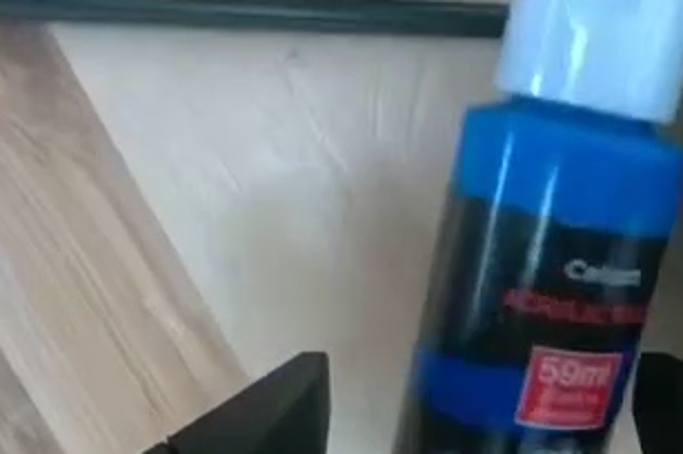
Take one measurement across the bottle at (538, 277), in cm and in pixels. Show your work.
Physical size ≈ 3.0 cm
Opposite edges: (437, 254), (647, 302)
Size in pixels = √((647 - 437)² + (302 - 254)²) = 215 px
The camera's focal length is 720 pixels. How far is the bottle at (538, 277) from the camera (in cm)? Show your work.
Distance = focal length · physical size / size in pixels = 720 · 3.0 / 215 = 10.0 cm
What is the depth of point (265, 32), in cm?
12.7
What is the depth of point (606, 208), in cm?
9.2
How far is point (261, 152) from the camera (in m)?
0.131
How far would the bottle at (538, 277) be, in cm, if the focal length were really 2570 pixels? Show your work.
Distance = focal length · physical size / size in pixels = 2570 · 3.0 / 215 = 35.9 cm
